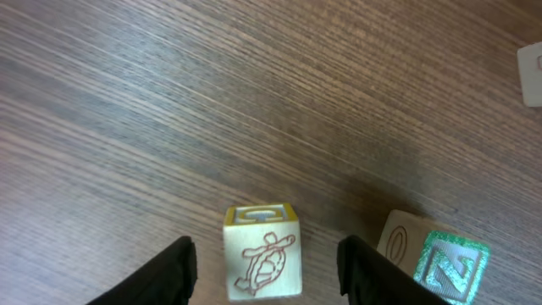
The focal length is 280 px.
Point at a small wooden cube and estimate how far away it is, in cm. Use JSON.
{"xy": [262, 237], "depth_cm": 10.8}
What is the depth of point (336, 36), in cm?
13.6
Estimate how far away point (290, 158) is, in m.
0.14
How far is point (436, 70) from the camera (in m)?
0.14
